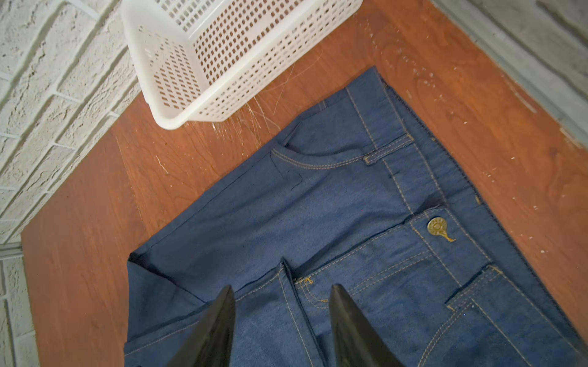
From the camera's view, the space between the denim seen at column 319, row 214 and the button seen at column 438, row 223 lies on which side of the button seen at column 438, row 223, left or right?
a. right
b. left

b. left

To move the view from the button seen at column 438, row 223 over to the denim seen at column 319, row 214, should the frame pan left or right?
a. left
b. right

a. left

